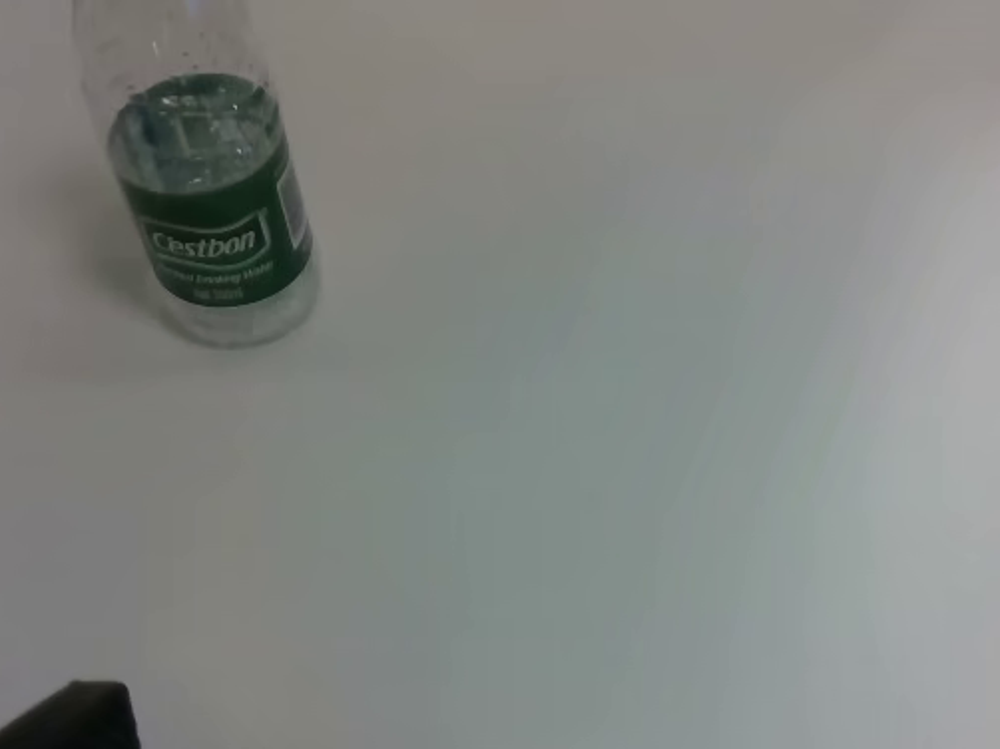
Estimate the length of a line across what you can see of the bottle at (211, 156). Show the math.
Actual size ≈ 5.4 cm
Endpoints: (120, 187), (286, 131)
Size in pixels = √((286 − 120)² + (187 − 131)²) = 175 px
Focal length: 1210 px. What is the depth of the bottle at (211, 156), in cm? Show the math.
Distance from the camera = focal length × actual size ÷ size in pixels = 1210 × 5.4 ÷ 175 = 37.3 cm
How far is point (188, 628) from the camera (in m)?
0.368
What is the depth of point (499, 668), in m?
0.372
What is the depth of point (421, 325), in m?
0.454
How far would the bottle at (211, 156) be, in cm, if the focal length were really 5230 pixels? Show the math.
Distance from the camera = focal length × actual size ÷ size in pixels = 5230 × 5.4 ÷ 175 = 161.4 cm
